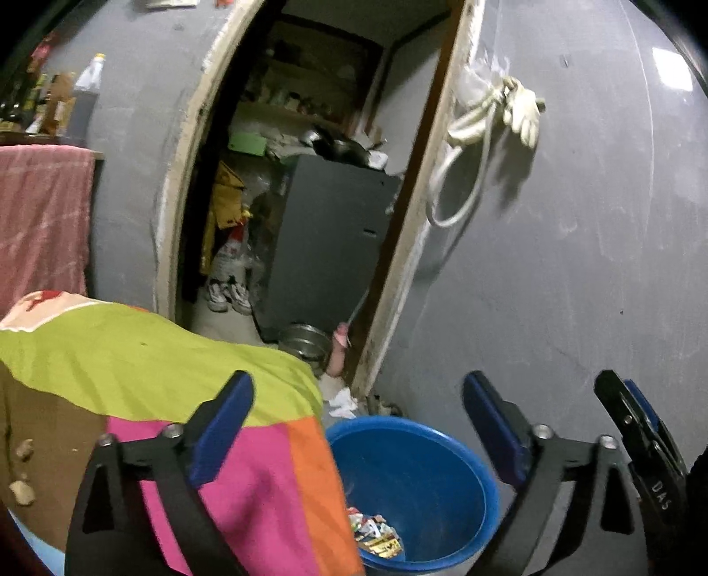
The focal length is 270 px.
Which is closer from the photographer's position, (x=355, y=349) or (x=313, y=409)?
(x=313, y=409)

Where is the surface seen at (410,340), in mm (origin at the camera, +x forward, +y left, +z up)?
(983, -203, -155)

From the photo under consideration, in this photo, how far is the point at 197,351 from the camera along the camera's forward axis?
0.265m

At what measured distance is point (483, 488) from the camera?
0.945 feet

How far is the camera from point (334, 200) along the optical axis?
1060mm

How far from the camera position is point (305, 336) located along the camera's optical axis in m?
1.120

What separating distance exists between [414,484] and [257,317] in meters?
1.063

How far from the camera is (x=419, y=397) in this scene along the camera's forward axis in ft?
2.933

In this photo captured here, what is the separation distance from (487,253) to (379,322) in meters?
0.439

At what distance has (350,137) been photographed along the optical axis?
1.722m

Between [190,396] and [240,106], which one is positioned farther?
[240,106]

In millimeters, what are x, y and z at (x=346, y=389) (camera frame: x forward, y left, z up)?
(1049, 35, -365)

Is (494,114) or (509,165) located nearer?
(494,114)

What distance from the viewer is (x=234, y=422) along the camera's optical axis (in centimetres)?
8.6

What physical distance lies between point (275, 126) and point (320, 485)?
201.0cm

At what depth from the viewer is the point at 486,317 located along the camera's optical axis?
694 millimetres

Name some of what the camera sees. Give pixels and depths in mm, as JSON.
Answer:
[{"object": "blue plastic tub", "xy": [460, 448], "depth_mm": 363}]

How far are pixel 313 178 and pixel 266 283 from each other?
0.482m
